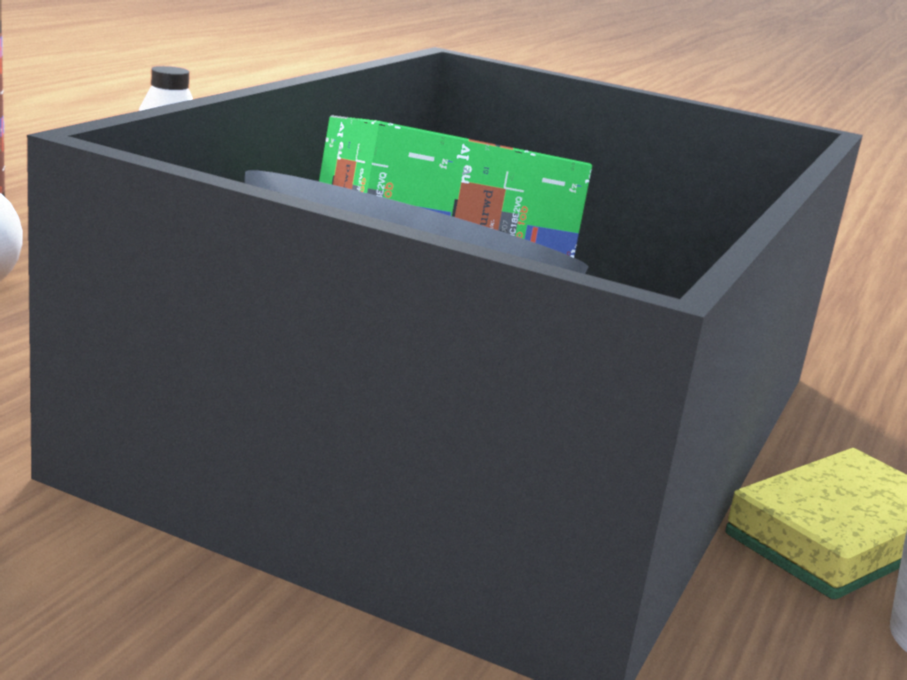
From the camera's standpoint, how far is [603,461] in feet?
1.467

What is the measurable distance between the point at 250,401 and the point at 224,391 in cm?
1.3

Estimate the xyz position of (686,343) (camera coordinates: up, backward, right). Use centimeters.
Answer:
(-0.1, -41.9, 8.1)

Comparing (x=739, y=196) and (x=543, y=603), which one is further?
(x=739, y=196)

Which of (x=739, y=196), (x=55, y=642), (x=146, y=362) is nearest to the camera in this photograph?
(x=55, y=642)

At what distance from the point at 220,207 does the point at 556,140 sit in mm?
390

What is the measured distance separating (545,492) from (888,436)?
37.6 centimetres

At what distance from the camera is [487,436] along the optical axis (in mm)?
465

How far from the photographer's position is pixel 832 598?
1.881 feet

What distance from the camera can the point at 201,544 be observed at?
54.9cm

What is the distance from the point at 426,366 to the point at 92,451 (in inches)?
7.37

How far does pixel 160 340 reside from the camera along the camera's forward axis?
0.522 metres

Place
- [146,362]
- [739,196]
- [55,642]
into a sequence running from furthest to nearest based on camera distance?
[739,196]
[146,362]
[55,642]

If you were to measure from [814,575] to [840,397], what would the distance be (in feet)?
0.811

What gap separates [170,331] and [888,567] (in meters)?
0.365

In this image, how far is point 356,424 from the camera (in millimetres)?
491

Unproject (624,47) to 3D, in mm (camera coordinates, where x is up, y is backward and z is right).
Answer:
(519, -2143, 302)

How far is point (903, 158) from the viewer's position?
5.073 ft

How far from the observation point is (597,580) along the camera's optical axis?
0.464m

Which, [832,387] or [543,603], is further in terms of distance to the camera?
[832,387]

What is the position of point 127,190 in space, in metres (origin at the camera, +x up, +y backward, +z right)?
(0.062, -0.505, -0.136)

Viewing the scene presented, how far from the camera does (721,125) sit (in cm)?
77.9
